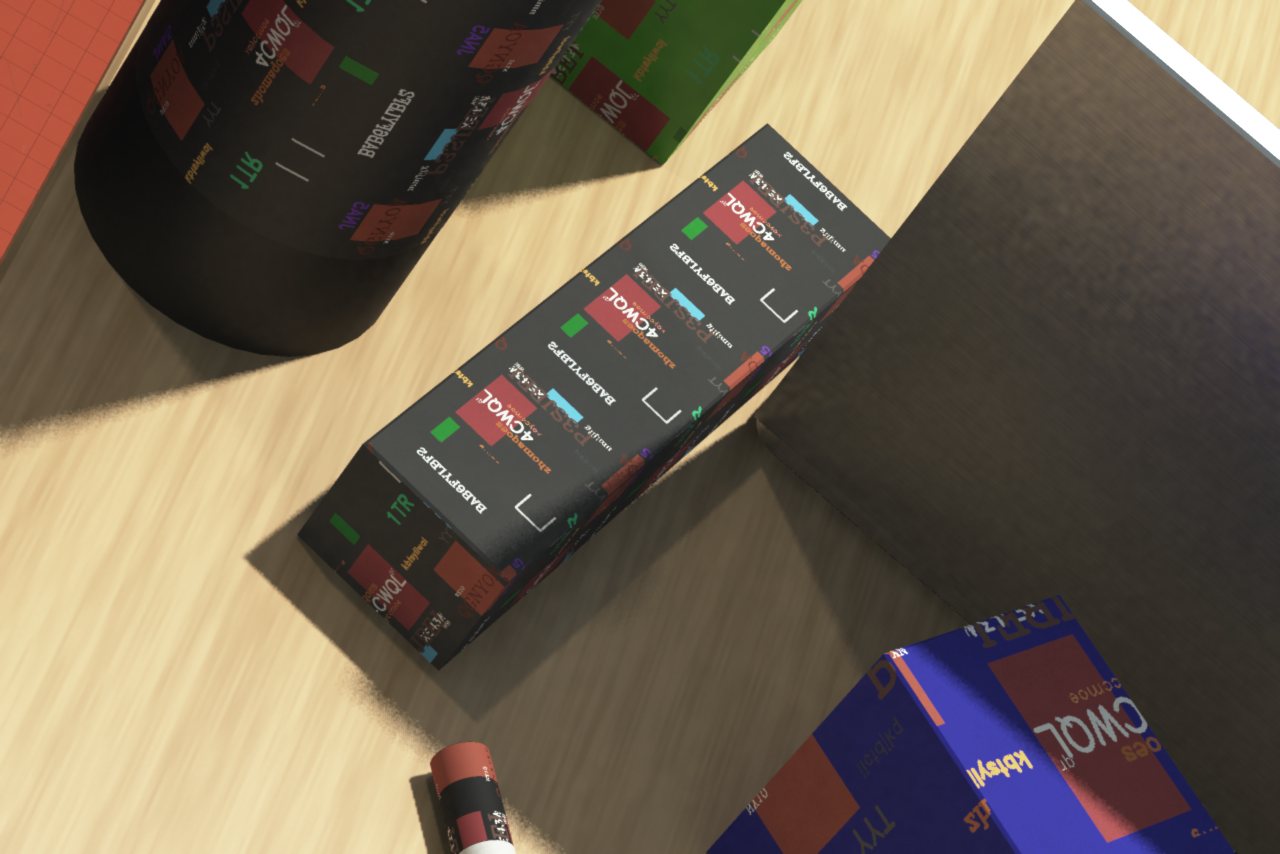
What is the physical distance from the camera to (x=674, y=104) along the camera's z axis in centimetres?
127.8

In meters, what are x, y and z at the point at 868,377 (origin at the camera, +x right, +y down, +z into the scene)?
(0.057, -0.012, 1.195)

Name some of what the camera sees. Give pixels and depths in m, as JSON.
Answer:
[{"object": "box", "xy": [591, 396], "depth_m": 1.168}]

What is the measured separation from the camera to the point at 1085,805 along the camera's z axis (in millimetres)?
1088

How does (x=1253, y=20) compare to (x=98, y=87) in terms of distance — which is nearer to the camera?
(x=98, y=87)

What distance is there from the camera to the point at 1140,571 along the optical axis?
1.180 meters

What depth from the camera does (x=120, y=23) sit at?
2.253 m

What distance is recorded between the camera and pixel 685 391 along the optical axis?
1.185m

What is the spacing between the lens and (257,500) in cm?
115.2

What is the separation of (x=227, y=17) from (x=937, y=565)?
244 millimetres

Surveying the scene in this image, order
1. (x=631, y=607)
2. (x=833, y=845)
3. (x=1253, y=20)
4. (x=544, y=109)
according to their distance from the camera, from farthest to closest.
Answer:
(x=1253, y=20) → (x=544, y=109) → (x=631, y=607) → (x=833, y=845)

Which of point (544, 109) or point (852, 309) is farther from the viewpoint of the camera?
point (544, 109)

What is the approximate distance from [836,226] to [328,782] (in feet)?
0.753

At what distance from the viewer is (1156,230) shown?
1.087m

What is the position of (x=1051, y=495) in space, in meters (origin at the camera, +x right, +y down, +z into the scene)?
(0.101, 0.017, 1.181)

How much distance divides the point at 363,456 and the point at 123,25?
115.7cm

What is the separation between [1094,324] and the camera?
112.4cm

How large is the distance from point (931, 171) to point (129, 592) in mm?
323
